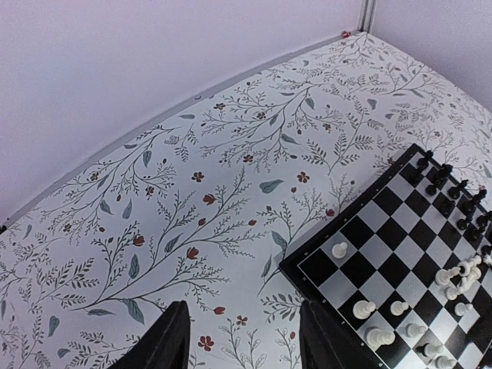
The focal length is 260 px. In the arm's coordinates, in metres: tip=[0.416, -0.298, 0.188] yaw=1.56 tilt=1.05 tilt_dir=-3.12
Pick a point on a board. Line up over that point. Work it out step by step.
Board: at (397, 234)
Going straight down, the gripper lands at: (254, 329)
Offset right in the picture ≈ 0.172 m
Offset up in the picture ≈ 0.092 m
Picture right, in the arm's axes = (cos(yaw), sin(yaw)) = (cos(1.56), sin(1.56)) = (0.011, 1.000)
Picture up, in the arm's axes = (-sin(yaw), cos(yaw)) = (-1.000, 0.011)
Move = offset right × picture right + offset up × picture up = 0.172 × (0.011, 1.000) + 0.092 × (-1.000, 0.011) = (-0.090, 0.173) m
Target = tip + move = (0.416, -0.298) + (-0.090, 0.173) = (0.326, -0.125) m
Length of the move = √((-0.090)² + 0.173²) = 0.195 m
Lined up before the move (within 0.02 m)? 0.195 ≥ 0.02, so no
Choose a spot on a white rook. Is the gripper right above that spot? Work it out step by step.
White rook: at (377, 337)
Going straight down, the gripper lands at: (254, 329)
Offset right in the picture ≈ 0.125 m
Offset up in the picture ≈ -0.022 m
Picture right, in the arm's axes = (cos(yaw), sin(yaw)) = (cos(1.56), sin(1.56)) = (0.011, 1.000)
Picture up, in the arm's axes = (-sin(yaw), cos(yaw)) = (-1.000, 0.011)
Move = offset right × picture right + offset up × picture up = 0.125 × (0.011, 1.000) + (-0.022) × (-1.000, 0.011) = (0.023, 0.125) m
Target = tip + move = (0.416, -0.298) + (0.023, 0.125) = (0.439, -0.173) m
Length of the move = √(0.023² + 0.125²) = 0.127 m
Lined up (within 0.02 m)? 0.127 ≥ 0.02, so no
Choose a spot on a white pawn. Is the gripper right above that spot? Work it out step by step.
White pawn: at (363, 307)
Going straight down, the gripper lands at: (254, 329)
Offset right in the picture ≈ 0.111 m
Offset up in the picture ≈ 0.012 m
Picture right, in the arm's axes = (cos(yaw), sin(yaw)) = (cos(1.56), sin(1.56)) = (0.011, 1.000)
Picture up, in the arm's axes = (-sin(yaw), cos(yaw)) = (-1.000, 0.011)
Move = offset right × picture right + offset up × picture up = 0.111 × (0.011, 1.000) + 0.012 × (-1.000, 0.011) = (-0.011, 0.111) m
Target = tip + move = (0.416, -0.298) + (-0.011, 0.111) = (0.405, -0.187) m
Length of the move = √((-0.011)² + 0.111²) = 0.112 m
Lined up (within 0.02 m)? 0.112 ≥ 0.02, so no
